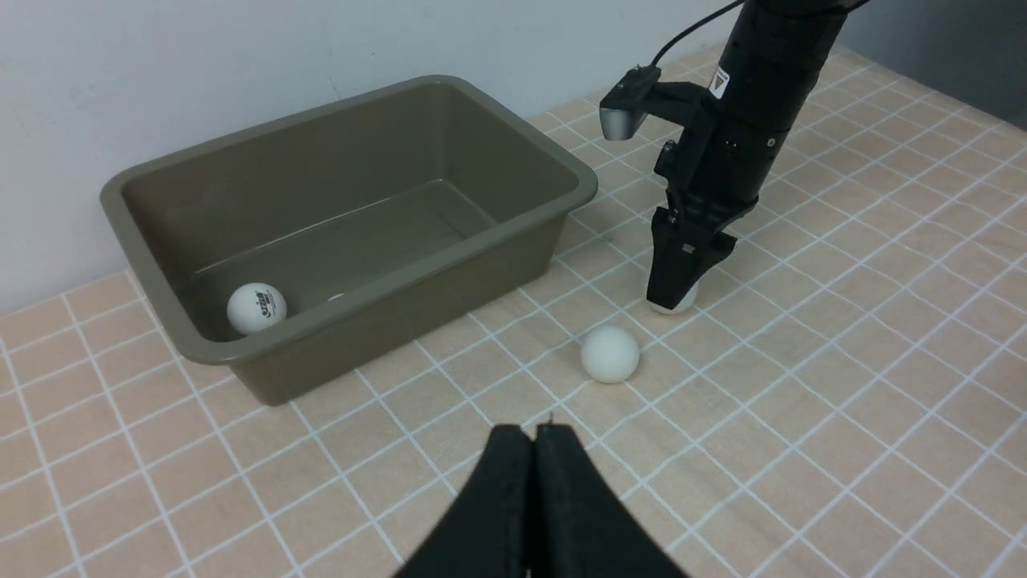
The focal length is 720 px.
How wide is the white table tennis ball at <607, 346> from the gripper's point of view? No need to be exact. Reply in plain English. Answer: Edge to edge, the white table tennis ball at <607, 346> spans 4 centimetres.
